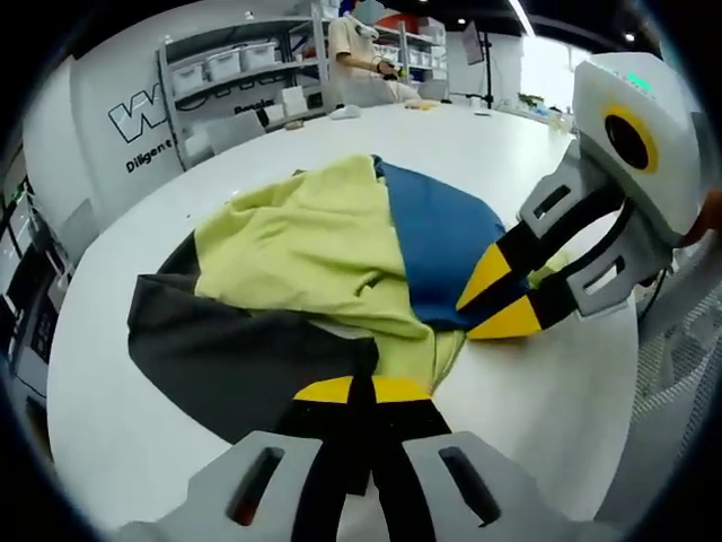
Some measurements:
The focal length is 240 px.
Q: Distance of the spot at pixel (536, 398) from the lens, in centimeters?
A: Roughly 10.0 centimeters.
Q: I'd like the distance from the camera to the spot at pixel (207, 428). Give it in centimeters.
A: Roughly 10.1 centimeters.
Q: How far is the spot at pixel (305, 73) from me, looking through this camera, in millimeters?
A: Roughly 2111 millimeters.
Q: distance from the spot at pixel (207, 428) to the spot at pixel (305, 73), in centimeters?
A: Roughly 327.4 centimeters.
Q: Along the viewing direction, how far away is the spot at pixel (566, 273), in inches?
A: Roughly 3.5 inches.
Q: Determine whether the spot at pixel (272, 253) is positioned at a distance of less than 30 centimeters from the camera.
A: Yes.
